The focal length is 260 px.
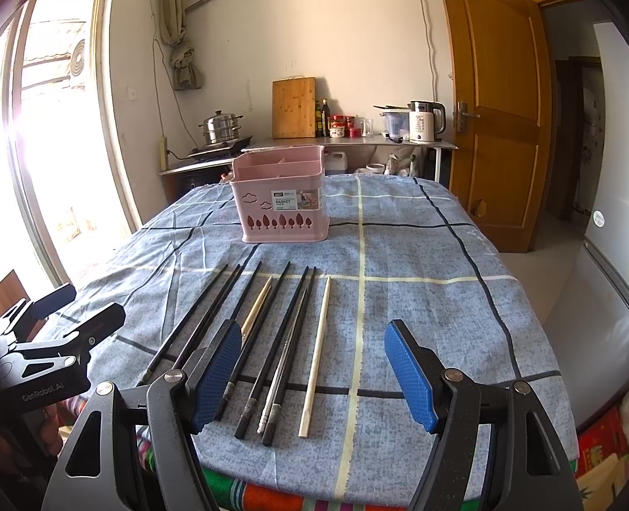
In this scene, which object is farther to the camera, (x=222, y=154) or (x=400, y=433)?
(x=222, y=154)

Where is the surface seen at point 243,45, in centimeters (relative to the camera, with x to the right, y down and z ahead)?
(-51.8, -155.1, 135.7)

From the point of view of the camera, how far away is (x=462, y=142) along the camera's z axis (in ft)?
3.99

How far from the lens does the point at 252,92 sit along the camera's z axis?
1568 mm

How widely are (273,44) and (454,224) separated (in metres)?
1.81

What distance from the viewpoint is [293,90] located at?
1493 mm

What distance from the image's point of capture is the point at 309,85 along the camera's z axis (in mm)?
1456

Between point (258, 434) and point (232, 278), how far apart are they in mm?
224

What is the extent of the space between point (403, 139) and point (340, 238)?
47.16 inches

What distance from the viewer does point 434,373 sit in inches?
2.92

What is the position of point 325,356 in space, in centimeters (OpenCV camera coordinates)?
(1.1, 9.5, 22.7)

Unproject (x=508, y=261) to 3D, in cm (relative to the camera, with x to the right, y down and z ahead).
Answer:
(136.6, 3.5, 142.3)

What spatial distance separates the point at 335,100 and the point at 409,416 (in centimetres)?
182.1

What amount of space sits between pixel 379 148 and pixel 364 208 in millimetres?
1368

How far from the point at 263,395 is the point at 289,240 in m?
0.27

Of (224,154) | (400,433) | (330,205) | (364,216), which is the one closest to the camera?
(400,433)

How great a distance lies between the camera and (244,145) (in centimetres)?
158.2

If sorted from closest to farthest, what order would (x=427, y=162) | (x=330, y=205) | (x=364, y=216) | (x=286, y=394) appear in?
1. (x=286, y=394)
2. (x=364, y=216)
3. (x=330, y=205)
4. (x=427, y=162)

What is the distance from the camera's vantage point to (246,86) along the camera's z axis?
1546 mm

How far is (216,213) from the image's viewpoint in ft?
1.79

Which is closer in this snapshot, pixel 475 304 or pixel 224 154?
pixel 475 304

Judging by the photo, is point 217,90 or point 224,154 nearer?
point 224,154

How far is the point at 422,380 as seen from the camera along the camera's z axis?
0.07 metres
